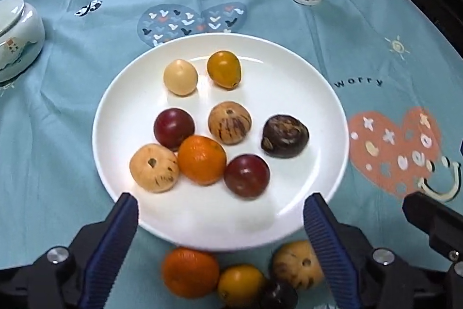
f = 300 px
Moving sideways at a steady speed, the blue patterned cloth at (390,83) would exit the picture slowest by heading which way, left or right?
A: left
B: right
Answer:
A
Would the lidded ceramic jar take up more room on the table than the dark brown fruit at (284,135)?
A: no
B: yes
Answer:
B
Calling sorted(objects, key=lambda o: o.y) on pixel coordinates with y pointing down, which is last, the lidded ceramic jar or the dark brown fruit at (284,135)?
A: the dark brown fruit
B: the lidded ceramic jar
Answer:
A
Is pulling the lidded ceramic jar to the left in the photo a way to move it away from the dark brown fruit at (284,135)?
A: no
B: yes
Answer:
B
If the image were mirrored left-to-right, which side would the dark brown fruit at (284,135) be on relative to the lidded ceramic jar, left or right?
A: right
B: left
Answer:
B
